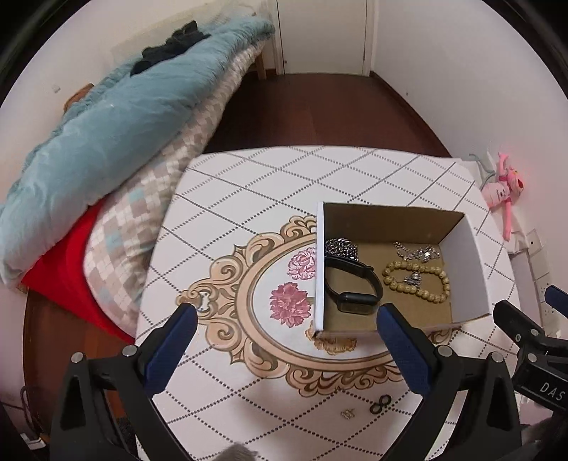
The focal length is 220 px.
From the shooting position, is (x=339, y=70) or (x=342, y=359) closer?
(x=342, y=359)

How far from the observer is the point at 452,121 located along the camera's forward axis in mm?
756

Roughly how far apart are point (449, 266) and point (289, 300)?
203 millimetres

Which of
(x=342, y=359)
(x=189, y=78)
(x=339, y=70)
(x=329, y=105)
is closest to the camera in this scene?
(x=342, y=359)

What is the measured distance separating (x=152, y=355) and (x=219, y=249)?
0.21 m

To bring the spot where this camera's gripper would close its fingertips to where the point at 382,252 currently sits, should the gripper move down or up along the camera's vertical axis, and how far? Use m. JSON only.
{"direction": "up", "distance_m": 0.021}

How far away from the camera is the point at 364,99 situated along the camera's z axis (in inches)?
51.72

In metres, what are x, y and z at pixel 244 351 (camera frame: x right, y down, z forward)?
(-0.043, 0.115, 0.204)

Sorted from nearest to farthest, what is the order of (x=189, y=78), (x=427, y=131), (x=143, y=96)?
(x=143, y=96) → (x=189, y=78) → (x=427, y=131)

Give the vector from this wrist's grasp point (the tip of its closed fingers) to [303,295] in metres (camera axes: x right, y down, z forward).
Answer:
(0.020, 0.024, 0.100)

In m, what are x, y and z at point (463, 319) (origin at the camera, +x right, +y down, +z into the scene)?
(0.200, 0.089, 0.172)

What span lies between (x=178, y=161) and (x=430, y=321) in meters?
0.49

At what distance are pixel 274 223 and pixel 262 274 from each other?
71 millimetres

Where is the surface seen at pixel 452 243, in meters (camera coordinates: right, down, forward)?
(0.204, 0.003, 0.210)

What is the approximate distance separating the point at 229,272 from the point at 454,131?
1.23 metres

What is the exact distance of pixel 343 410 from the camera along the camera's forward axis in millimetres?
165

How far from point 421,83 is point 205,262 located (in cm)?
155.6

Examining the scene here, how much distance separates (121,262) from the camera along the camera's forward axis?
258mm

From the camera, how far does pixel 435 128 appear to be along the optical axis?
93.4 centimetres

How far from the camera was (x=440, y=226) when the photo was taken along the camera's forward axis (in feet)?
0.69

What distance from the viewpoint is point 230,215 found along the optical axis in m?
0.29

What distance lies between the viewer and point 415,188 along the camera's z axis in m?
0.29

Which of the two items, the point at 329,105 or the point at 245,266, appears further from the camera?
the point at 329,105

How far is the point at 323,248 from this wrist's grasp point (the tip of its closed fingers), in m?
0.06

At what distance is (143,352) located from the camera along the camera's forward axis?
6.3cm

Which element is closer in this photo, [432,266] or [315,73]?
[432,266]

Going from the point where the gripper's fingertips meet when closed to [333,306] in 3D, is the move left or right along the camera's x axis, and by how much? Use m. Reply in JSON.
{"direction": "right", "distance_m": 0.051}
